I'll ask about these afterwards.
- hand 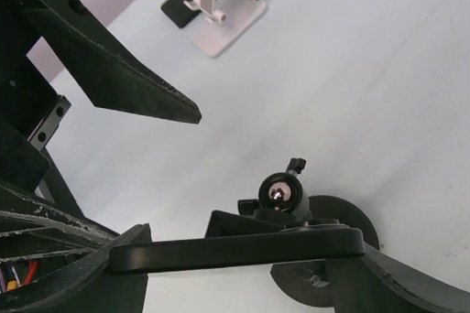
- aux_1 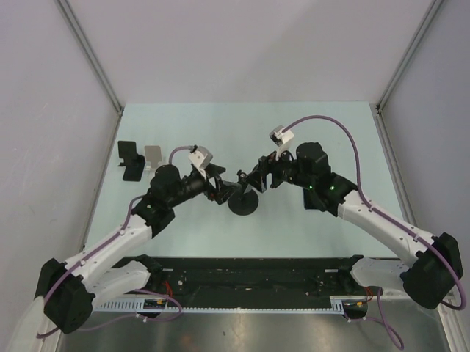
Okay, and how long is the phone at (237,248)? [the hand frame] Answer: 75mm
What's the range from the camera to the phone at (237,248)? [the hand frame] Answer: 105mm
